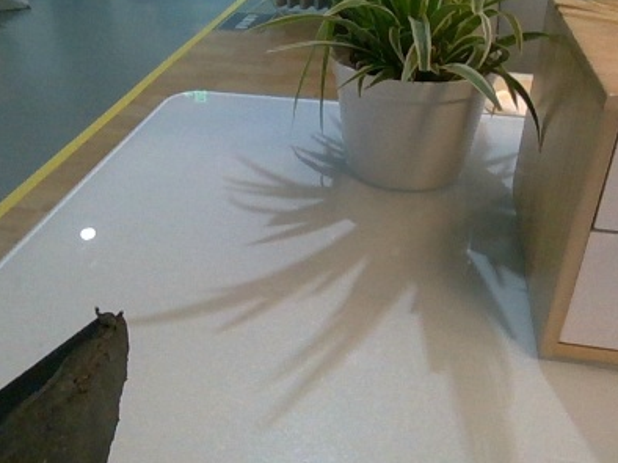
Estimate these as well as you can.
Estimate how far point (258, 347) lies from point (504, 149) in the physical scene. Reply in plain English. In the real scene, point (504, 149) and point (258, 347) are separated by 43.4 centimetres, point to point.
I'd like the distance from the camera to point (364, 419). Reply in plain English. Point (364, 419) lies at roughly 42.7 centimetres from the camera.
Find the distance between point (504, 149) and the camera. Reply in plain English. Relative to the camera, point (504, 149) sits at a depth of 75.9 centimetres.
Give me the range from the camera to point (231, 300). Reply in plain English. Point (231, 300) appears at a camera distance of 53.1 centimetres.
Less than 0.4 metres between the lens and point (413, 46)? no
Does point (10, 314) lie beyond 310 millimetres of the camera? yes
